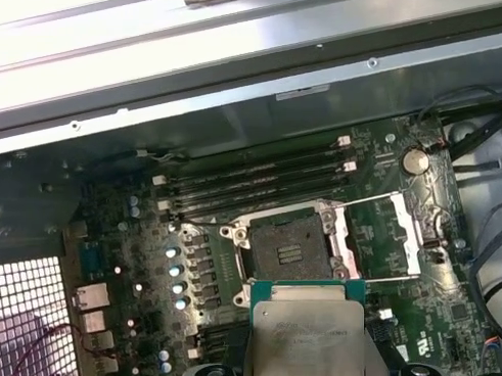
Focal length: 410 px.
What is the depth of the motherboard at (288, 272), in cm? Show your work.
Physical size ~ 30.2 cm
Opposite edges: (77, 305), (468, 245)
Size in pixels = sqrt((468 - 77)**2 + (305 - 245)**2) = 396 px
Depth = focal length * physical size / size in pixels = 410 * 30.2 / 396 = 31.3 cm
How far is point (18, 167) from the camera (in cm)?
22.3
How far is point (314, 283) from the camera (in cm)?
16.6
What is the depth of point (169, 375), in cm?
31.2
